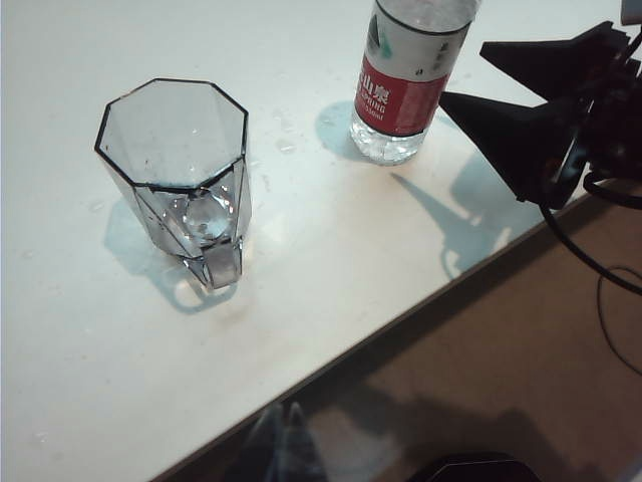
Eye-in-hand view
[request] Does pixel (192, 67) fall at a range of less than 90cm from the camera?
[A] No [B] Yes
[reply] B
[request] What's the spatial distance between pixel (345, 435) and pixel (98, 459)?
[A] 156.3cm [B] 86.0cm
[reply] B
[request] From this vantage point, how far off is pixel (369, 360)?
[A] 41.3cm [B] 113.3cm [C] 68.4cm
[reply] B
